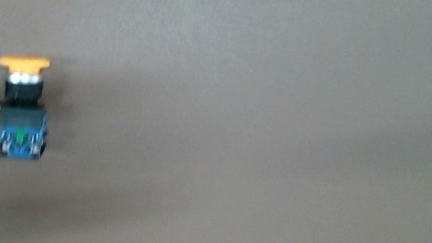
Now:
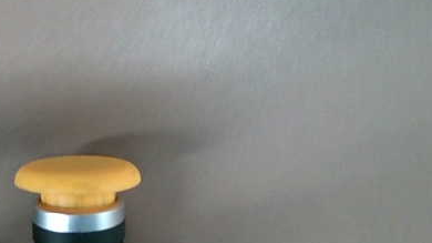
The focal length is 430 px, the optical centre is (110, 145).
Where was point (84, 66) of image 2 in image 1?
[23, 29]
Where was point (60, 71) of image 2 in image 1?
[11, 30]
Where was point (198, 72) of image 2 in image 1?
[75, 41]
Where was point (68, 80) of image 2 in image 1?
[14, 35]
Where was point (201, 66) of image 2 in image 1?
[76, 38]
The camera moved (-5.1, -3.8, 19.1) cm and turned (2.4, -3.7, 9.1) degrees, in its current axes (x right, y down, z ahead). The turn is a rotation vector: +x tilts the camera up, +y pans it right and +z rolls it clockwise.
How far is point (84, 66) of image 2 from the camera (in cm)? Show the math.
Match in image 1: (23, 29)
Lens distortion: small
With the camera's turn undone = (23, 29) rotated by (-2.4, 3.7, -9.1) degrees = (37, 62)
Shift in x = 37 − 84 = -47 px
Pixels from centre = 37 − 110 = -73 px
Depth = (focal length × move right − pixels from centre × move ahead) / shift = (430 × (-5.1) − (-73) × 19.1) / (-47) = (-2193 − (-1394.3)) / (-47) = -798.7 / (-47) = 17.0 cm
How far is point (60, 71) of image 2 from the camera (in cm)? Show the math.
Match in image 1: (11, 30)
Lens distortion: small
With the camera's turn undone = (11, 30) rotated by (-2.4, 3.7, -9.1) degrees = (25, 65)
Shift in x = 25 − 60 = -35 px
Pixels from centre = 25 − 110 = -85 px
Depth = (focal length × move right − pixels from centre × move ahead) / shift = (430 × (-5.1) − (-85) × 19.1) / (-35) = (-2193 − (-1623.5)) / (-35) = -569.5 / (-35) = 16.3 cm
